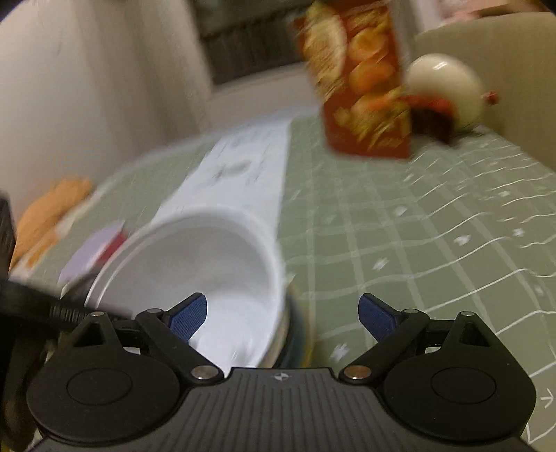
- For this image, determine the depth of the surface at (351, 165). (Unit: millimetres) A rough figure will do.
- 479 mm.
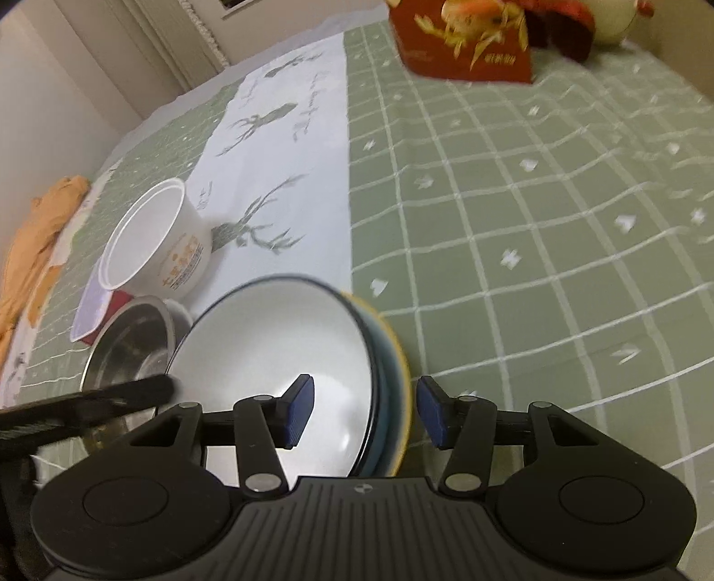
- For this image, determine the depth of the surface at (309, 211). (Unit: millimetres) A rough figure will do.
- 328 mm.
